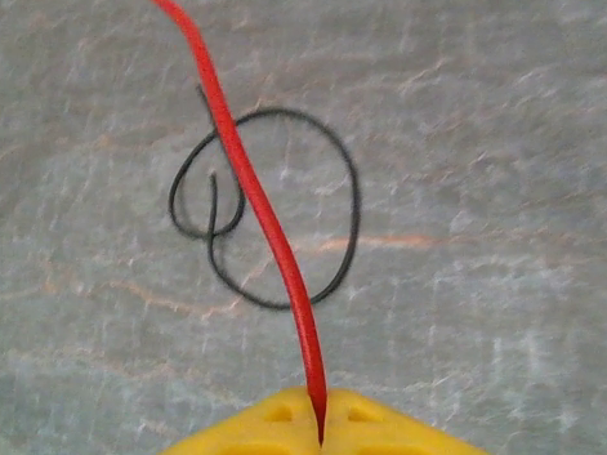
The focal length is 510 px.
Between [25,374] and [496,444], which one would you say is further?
[25,374]

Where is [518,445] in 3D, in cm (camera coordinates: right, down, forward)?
(8.1, 8.2, 18.6)

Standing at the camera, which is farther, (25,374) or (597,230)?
(25,374)

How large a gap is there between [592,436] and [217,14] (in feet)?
1.048

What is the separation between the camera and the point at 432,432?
0.238ft

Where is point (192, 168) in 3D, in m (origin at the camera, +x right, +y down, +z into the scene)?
(-0.066, -0.036, 0.305)

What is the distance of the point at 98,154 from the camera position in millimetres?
347

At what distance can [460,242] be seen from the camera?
220 mm

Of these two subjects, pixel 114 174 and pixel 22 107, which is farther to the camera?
pixel 22 107

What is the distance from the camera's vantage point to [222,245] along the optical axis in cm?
27.6

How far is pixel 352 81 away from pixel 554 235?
13.4 cm

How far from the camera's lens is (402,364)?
0.214 meters

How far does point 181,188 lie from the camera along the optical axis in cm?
30.4

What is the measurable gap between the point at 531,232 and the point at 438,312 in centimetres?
5.2

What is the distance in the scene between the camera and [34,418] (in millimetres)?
295

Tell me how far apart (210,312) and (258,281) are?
31 mm

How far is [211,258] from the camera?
27.2 cm
